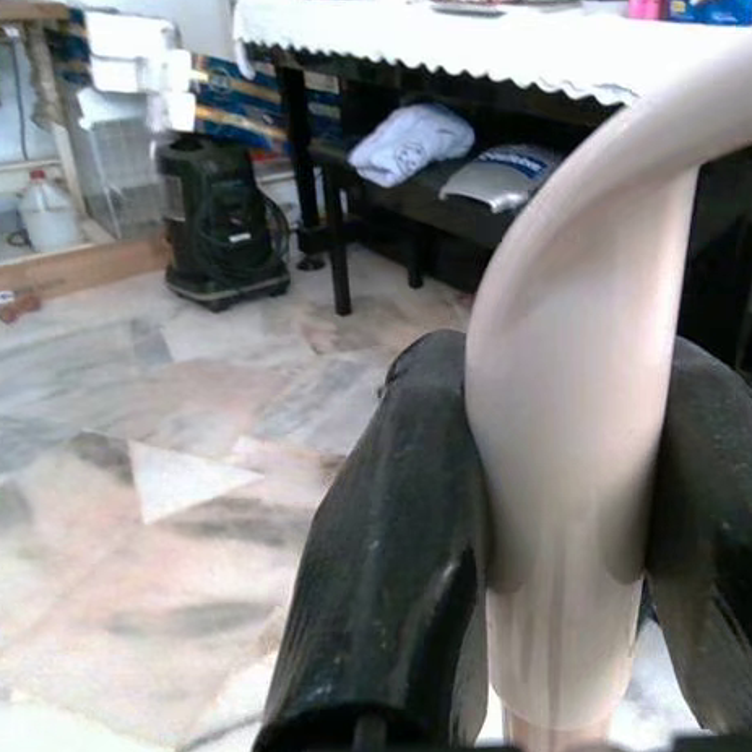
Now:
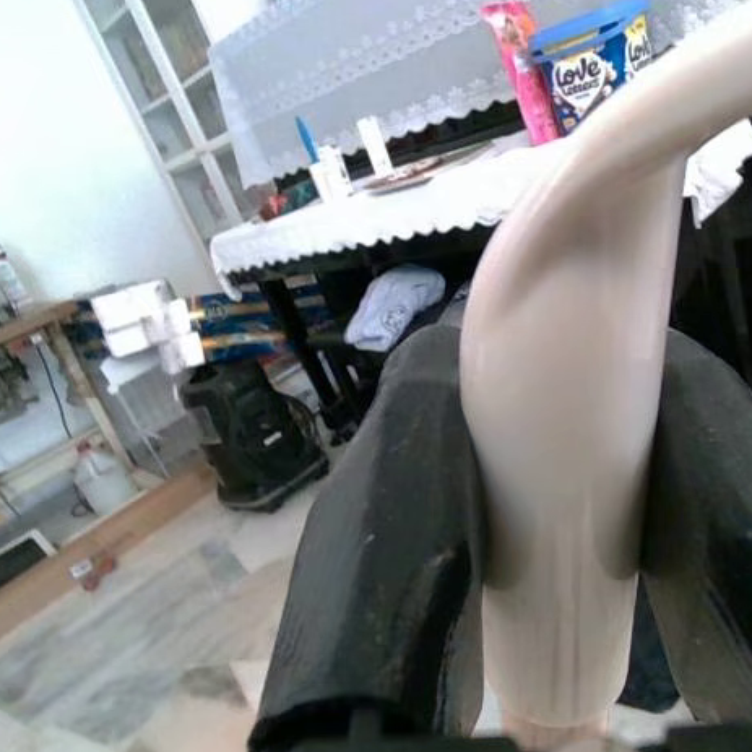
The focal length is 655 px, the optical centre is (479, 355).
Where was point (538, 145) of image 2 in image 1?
[634, 19]
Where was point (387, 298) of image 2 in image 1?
[408, 132]
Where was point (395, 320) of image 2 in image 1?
[408, 158]
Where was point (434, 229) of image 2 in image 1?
[485, 74]
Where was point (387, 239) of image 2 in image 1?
[431, 67]
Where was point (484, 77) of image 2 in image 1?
out of view
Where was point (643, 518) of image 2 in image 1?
on the gripper
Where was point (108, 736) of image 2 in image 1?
out of view
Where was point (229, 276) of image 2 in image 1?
[247, 47]
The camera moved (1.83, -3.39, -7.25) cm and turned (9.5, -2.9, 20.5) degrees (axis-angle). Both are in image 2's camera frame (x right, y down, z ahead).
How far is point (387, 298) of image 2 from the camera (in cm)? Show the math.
Same point in image 1: (408, 132)
Lens distortion: small
Without the rotation = (408, 132) rotated by (-9.5, 2.9, -20.5) degrees = (391, 278)
Disparity in y = 278 - 298 = -20 px
Pixels from centre = 278 - 355 = -77 px
Depth = (focal length * move down - pixels from centre * move ahead) / disparity = (655 * (-3.39) - (-77) * (-7.25)) / (-20) = (-2220.45 - 558.25) / (-20) = -2778.7 / (-20) = 138.9 cm
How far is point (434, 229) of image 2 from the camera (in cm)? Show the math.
Same point in image 1: (485, 74)
Lens distortion: small
Without the rotation = (485, 74) rotated by (-9.5, 2.9, -20.5) degrees = (442, 202)
Disparity in y = 202 - 229 = -27 px
Pixels from centre = 202 - 355 = -153 px
Depth = (focal length * move down - pixels from centre * move ahead) / disparity = (655 * (-3.39) - (-153) * (-7.25)) / (-27) = (-2220.45 - 1109.25) / (-27) = -3329.7 / (-27) = 123.3 cm
